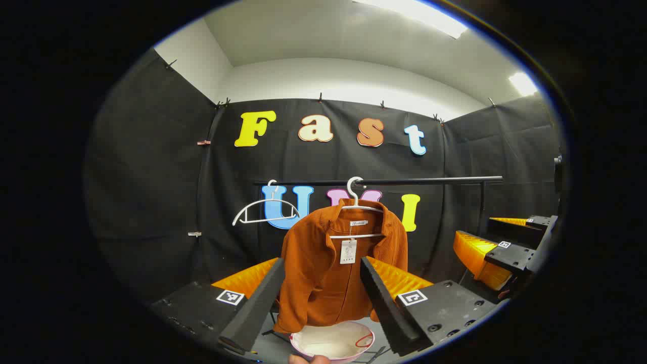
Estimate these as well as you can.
If I'm looking through this camera, how far away is the rust-orange corduroy jacket at (x=323, y=283)? Answer: 46.3cm
Report the depth value at the black rail at (x=404, y=181). Answer: 39.1cm
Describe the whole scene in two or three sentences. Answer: A rust-orange garment with a white tag hangs on a white hanger from a horizontal rail, with an empty white hanger to its left. Behind it, black curtains carry colourful letters reading "Fast UMI". Black and orange gripper jaws reach in from the bottom of the fisheye view, a pale round container sits below the garment, and another similar gripper is visible at the right.
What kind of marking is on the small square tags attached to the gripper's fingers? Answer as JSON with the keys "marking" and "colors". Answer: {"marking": "square fiducial-style pattern", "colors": ["black", "white"]}
How far away from the viewer does point (x=321, y=250) sit? Answer: 40.0cm
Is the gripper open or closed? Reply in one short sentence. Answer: The gripper is open, with a wide gap between its two jaws.
Can you tell how far point (x=372, y=122) is from the camera? Answer: 108.4cm
